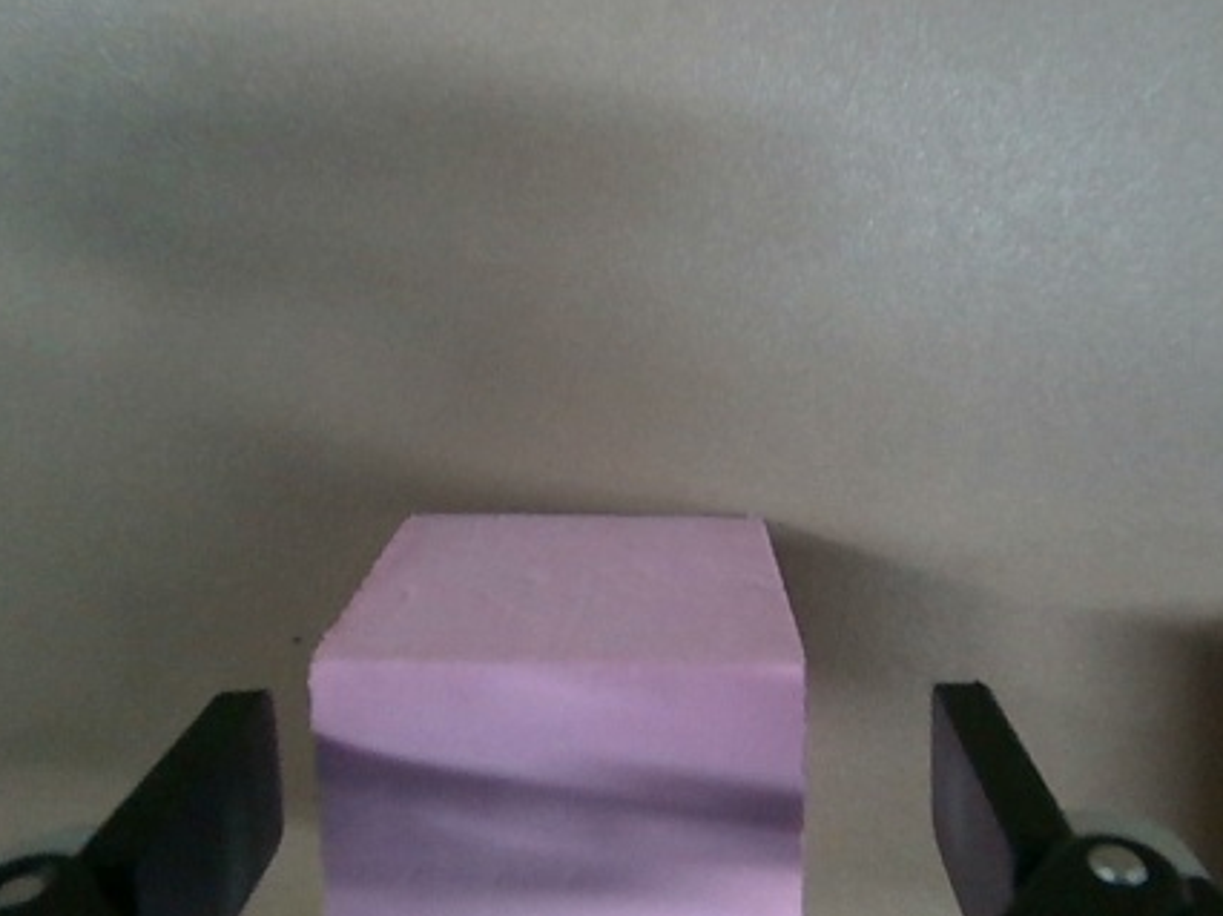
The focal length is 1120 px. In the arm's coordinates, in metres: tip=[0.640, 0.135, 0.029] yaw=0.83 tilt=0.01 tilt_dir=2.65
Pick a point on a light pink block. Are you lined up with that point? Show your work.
Light pink block: at (561, 739)
Where the gripper would land: (608, 701)
Offset right in the picture ≈ -0.004 m
Offset up in the picture ≈ 0.009 m, after correcting for the viewing angle (in raw pixels, the point is below the landing spot)
Picture right, in the arm's axes = (cos(yaw), sin(yaw)) = (cos(0.83), sin(0.83)) = (0.675, 0.738)
Picture up, in the arm's axes = (-sin(yaw), cos(yaw)) = (-0.738, 0.675)
Move = offset right × picture right + offset up × picture up = -0.004 × (0.675, 0.738) + 0.009 × (-0.738, 0.675) = (-0.009, 0.003) m
Target = tip + move = (0.640, 0.135) + (-0.009, 0.003) = (0.631, 0.138) m
Distance to move = √((-0.009)² + 0.003²) = 0.009 m
Lined up (within 0.02 m)? 0.009 < 0.02, so yes
